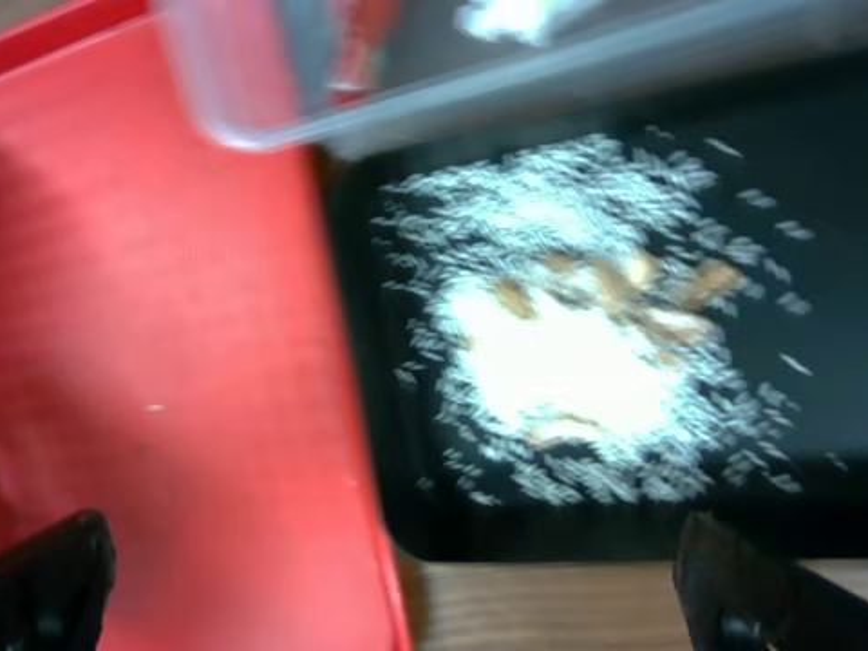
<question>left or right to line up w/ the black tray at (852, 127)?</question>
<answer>Right.</answer>
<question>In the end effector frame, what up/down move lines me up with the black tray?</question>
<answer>Up by 4.7 cm.</answer>
